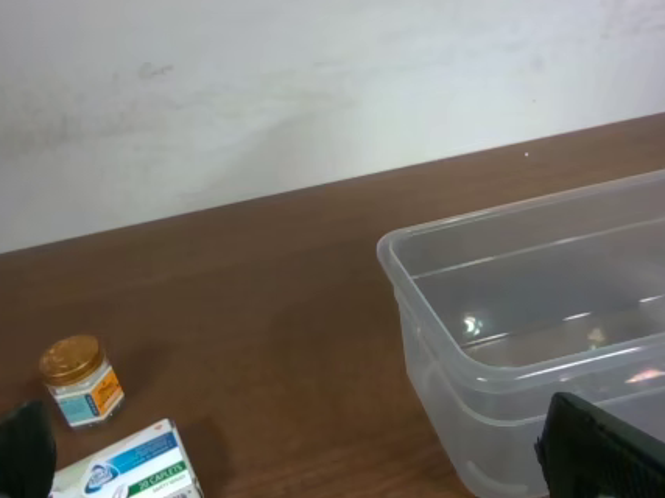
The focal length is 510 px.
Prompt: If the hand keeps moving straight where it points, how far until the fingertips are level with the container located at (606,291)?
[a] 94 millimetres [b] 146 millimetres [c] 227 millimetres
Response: [c]

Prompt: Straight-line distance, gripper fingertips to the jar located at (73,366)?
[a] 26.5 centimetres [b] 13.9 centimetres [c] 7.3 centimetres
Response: [a]

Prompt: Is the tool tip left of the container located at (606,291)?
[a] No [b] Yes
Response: [b]

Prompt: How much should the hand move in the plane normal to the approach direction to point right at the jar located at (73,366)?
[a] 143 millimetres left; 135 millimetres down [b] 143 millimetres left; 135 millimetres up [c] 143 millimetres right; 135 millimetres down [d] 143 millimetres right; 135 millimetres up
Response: [a]

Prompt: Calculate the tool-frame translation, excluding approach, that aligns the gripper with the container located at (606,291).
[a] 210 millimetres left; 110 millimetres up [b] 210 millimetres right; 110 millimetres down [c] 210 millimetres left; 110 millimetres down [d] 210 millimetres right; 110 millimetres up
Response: [b]

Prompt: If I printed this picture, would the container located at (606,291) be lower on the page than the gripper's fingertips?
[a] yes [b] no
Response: [b]

